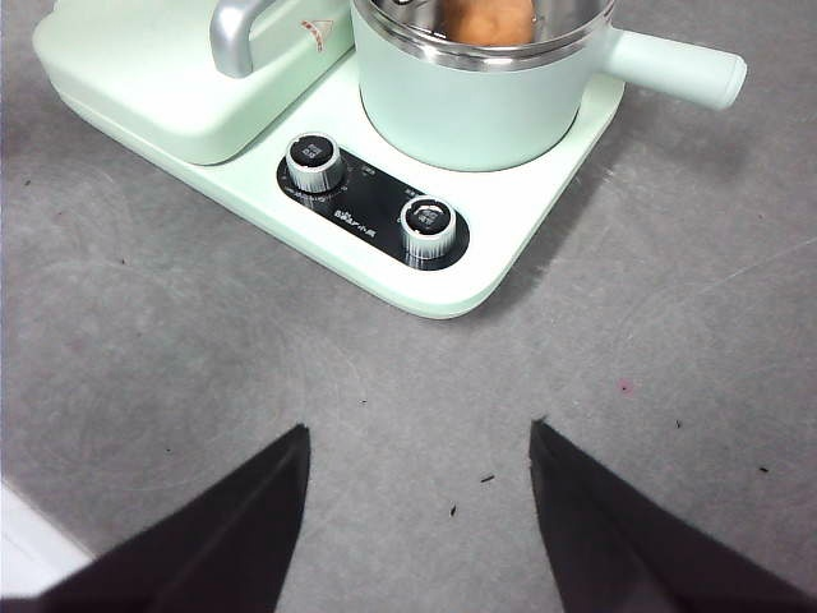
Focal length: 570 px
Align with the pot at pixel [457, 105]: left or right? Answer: Right
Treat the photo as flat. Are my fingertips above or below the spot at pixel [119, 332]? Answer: Below
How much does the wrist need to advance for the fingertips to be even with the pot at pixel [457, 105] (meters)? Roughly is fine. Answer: 0.24 m
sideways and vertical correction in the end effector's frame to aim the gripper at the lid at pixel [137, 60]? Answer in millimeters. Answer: Left 177 mm; up 83 mm
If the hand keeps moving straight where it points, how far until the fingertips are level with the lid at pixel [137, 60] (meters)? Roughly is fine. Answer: 0.29 m
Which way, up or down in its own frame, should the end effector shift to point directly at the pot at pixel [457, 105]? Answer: Up
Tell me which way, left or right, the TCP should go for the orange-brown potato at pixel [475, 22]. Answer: Right
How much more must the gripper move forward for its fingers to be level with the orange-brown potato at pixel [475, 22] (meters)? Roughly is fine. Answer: 0.26 m
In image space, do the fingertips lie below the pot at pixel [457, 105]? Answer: Yes
